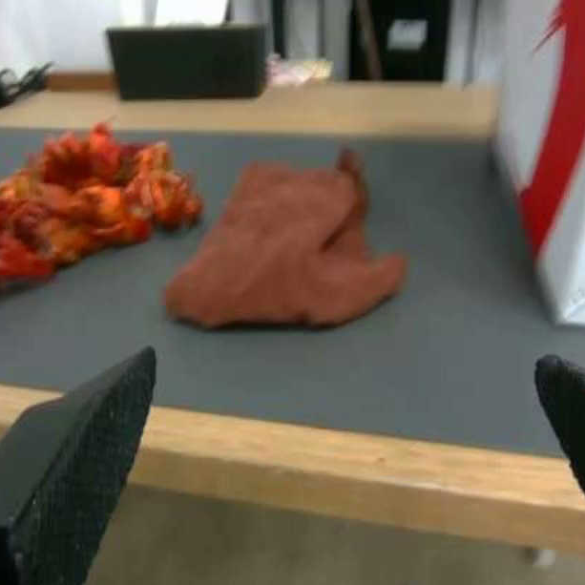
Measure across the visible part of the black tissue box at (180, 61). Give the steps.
True size ≈ 24.1 cm
Endpoints: (112, 63), (266, 60)
Size in pixels = √((266 - 112)² + (63 - 60)²) = 154 px
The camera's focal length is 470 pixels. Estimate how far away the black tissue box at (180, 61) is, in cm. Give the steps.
Distance = focal length · true size / size in pixels = 470 · 24.1 / 154 = 73.6 cm
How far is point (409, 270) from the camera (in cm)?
33.5
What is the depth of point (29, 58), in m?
0.85
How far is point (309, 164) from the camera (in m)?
0.51
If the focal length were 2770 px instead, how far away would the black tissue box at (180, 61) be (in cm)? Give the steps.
Distance = focal length · true size / size in pixels = 2770 · 24.1 / 154 = 433.5 cm
